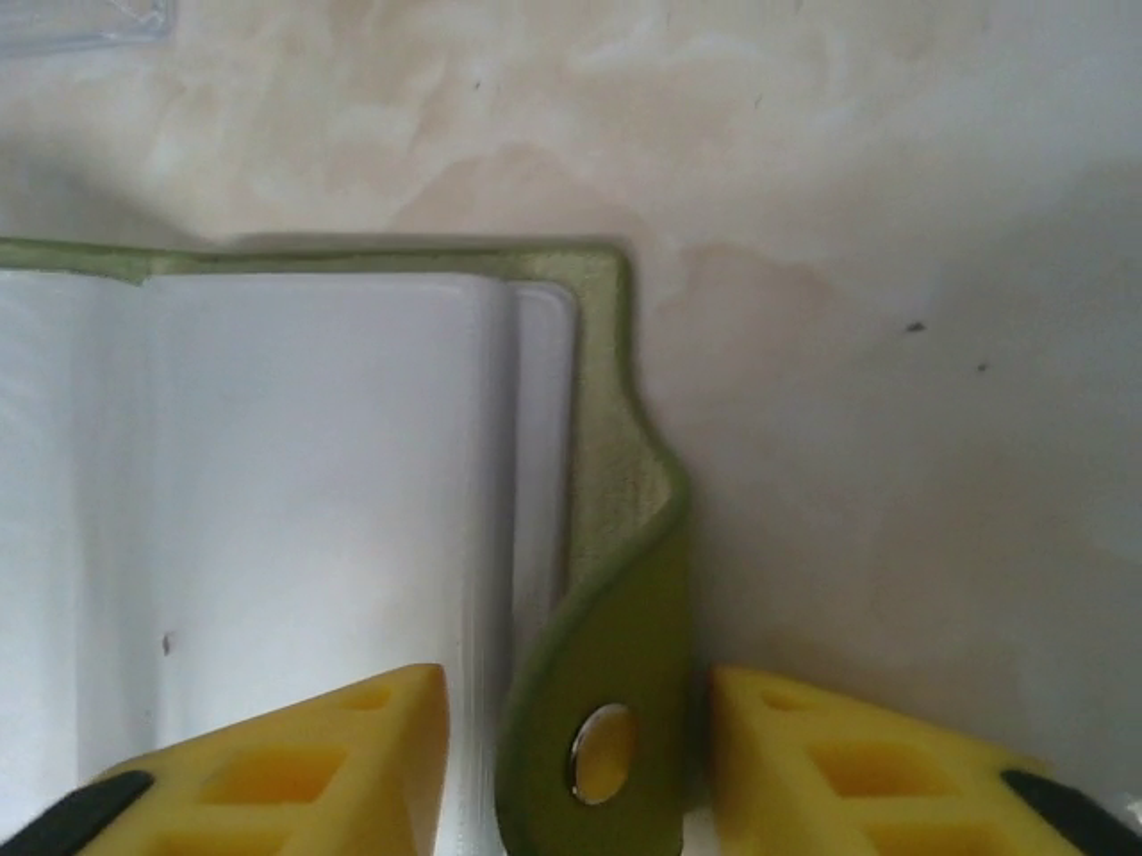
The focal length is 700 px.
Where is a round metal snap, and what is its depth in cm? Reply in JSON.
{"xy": [604, 749], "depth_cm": 7.4}
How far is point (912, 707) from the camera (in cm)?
8.3
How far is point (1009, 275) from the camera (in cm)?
7.5
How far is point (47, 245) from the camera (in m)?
0.139
